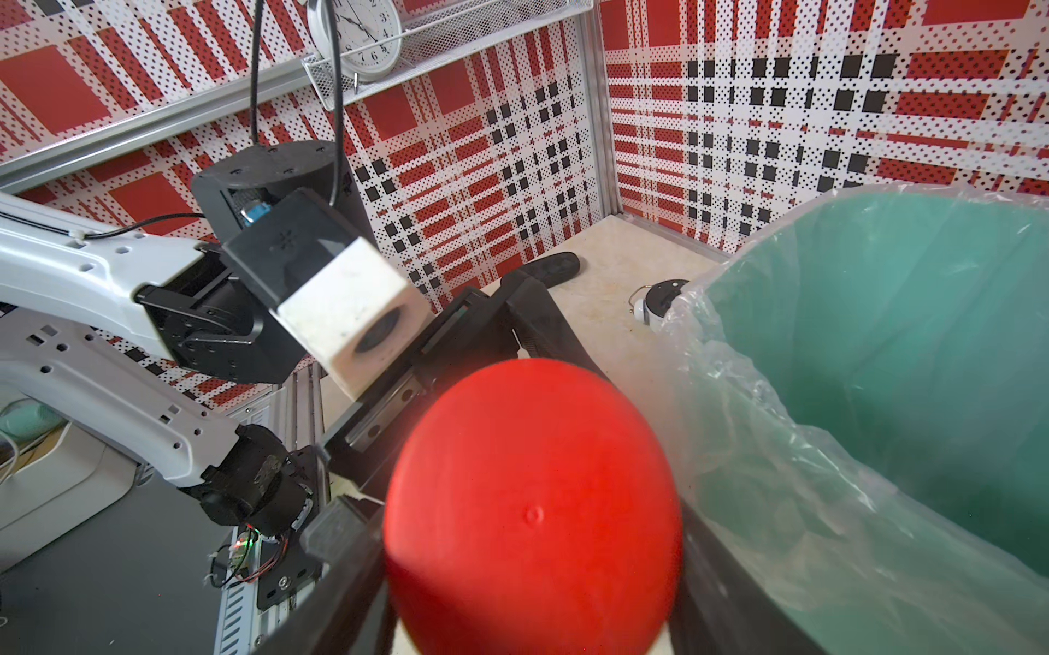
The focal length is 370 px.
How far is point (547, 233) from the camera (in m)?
0.884
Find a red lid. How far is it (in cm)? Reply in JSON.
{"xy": [533, 528], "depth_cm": 7.1}
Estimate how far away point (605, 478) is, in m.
0.076
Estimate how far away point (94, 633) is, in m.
0.441
